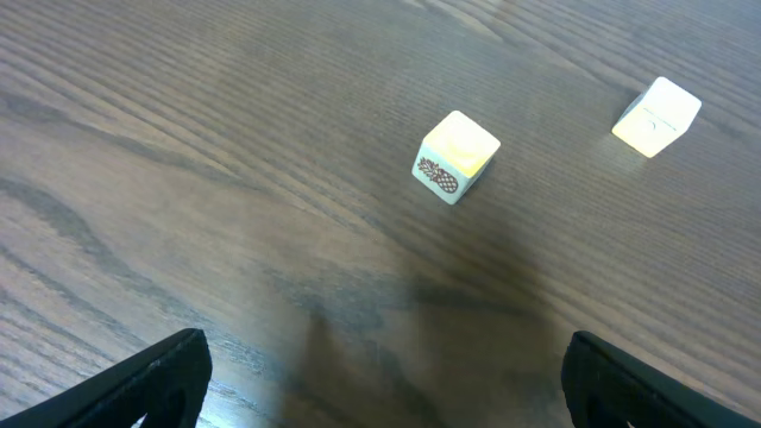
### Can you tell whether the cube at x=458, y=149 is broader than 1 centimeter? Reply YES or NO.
YES.

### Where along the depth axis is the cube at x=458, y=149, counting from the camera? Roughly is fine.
18 centimeters.

